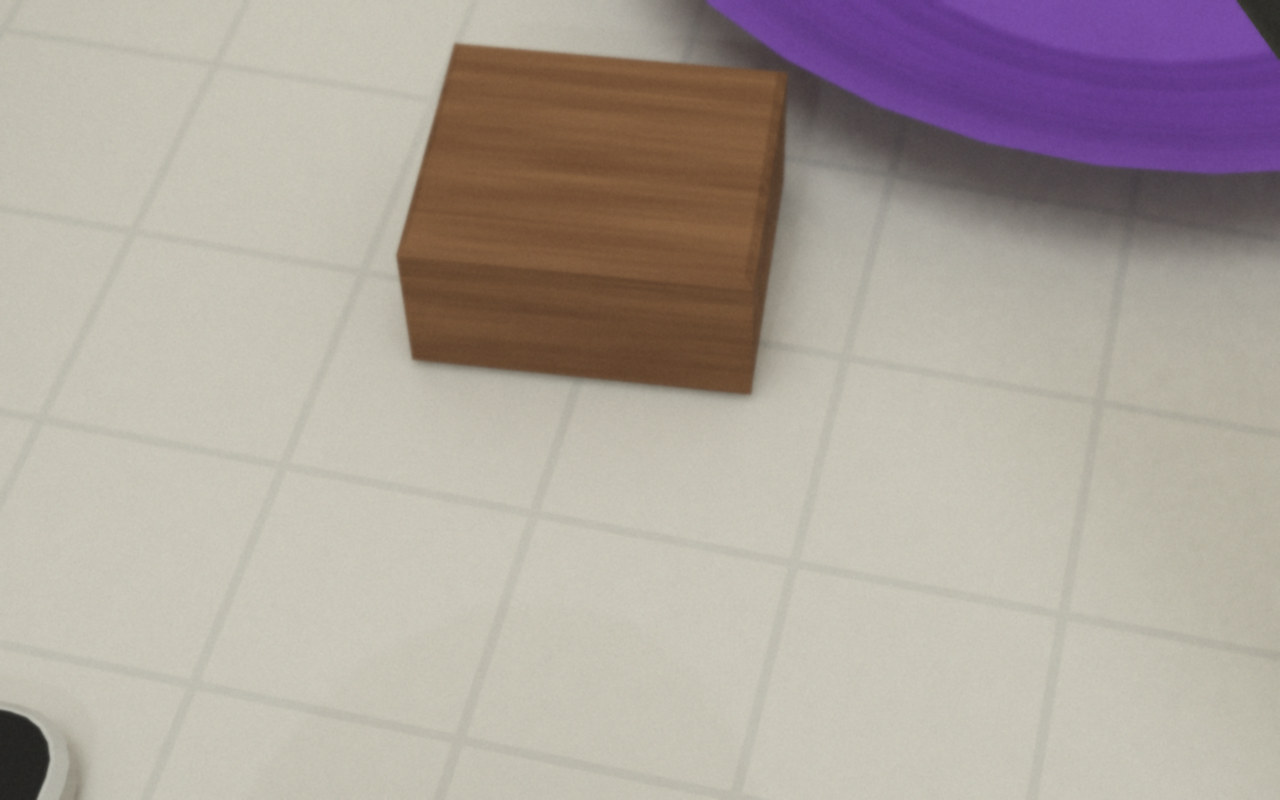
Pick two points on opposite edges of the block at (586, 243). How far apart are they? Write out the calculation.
Physical size ≈ 4.6 cm
Edges: (573, 376), (606, 56)
Apparent size = √((606 - 573)² + (376 - 56)²) = 322 px
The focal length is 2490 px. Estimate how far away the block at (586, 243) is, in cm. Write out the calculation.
Distance from the camera = focal length × physical size / apparent size = 2490 × 4.6 / 322 = 35.6 cm
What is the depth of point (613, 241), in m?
0.334
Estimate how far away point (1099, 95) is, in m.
0.368
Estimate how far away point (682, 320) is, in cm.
33.7
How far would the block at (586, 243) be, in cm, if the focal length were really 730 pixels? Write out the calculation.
Distance from the camera = focal length × physical size / apparent size = 730 × 4.6 / 322 = 10.4 cm
